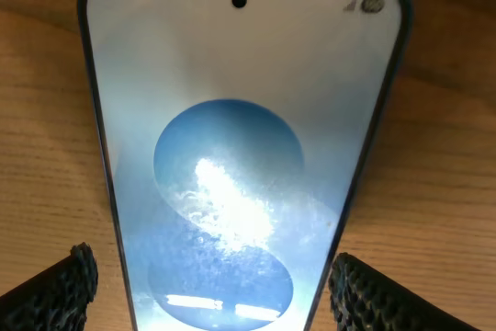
What planar nudge makes the fingers point straight at the phone (centimetres)? Reply in plain English.
0.8 cm to the right and 5.8 cm up in the tool frame.

How far ahead of the fingertips, in the direction they point, is the phone (centimetres)? Tell me briefly.
Something like 0.6 cm.

